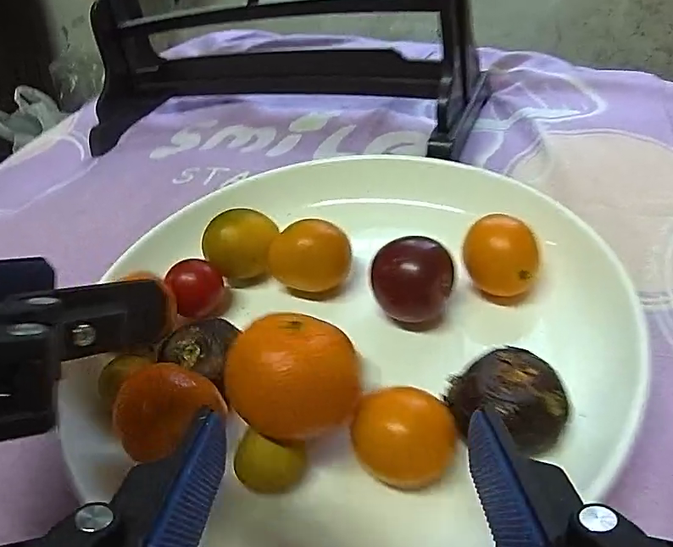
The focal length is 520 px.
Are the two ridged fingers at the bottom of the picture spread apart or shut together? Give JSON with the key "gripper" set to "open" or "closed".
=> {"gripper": "open"}
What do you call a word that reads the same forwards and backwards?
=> A palindrome
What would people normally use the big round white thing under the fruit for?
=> Serving or holding food
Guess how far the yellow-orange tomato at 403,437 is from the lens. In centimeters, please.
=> 15.9 cm.
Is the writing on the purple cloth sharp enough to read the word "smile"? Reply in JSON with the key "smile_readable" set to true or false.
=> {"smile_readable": true}
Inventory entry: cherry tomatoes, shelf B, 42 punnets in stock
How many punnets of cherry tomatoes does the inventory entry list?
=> 42 punnets
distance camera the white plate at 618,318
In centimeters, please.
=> 19.4 cm.
